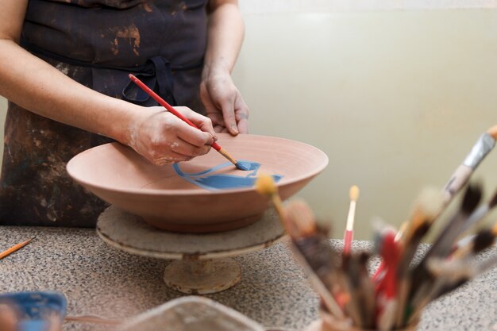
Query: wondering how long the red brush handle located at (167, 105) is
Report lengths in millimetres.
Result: 164 mm
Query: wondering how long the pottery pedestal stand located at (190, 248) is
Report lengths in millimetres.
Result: 228 mm
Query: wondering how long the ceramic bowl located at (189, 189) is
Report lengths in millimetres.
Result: 329 mm
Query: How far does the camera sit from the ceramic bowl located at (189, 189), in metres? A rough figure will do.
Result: 1.08 m
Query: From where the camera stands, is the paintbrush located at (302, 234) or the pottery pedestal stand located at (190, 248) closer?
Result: the paintbrush
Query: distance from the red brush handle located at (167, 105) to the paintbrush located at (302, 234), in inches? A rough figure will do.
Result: 15 in
